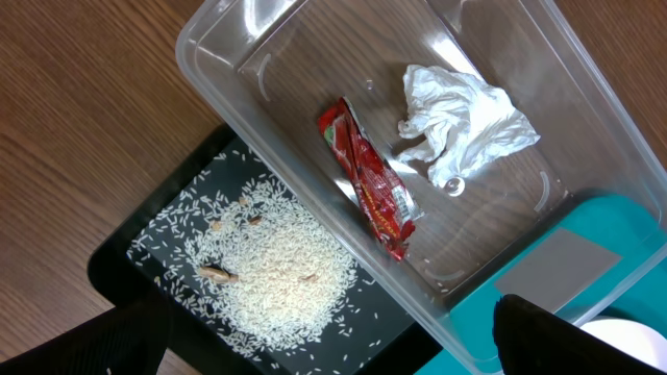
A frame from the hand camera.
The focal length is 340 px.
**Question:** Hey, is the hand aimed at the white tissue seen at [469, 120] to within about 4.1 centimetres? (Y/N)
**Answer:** N.

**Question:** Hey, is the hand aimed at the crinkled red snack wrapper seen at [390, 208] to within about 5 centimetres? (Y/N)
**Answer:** N.

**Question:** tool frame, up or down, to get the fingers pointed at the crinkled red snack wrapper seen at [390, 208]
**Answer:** Down.

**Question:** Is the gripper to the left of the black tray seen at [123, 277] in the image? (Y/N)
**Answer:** N.

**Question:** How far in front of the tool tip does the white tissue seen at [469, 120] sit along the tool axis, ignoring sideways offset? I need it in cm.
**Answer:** 17.3 centimetres.

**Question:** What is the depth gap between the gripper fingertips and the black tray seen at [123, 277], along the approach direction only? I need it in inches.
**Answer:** 6.4 inches.

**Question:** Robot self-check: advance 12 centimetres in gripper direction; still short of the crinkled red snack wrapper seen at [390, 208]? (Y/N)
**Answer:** Y.

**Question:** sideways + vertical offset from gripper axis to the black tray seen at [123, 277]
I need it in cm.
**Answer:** Left by 18.8 centimetres and down by 13.0 centimetres.

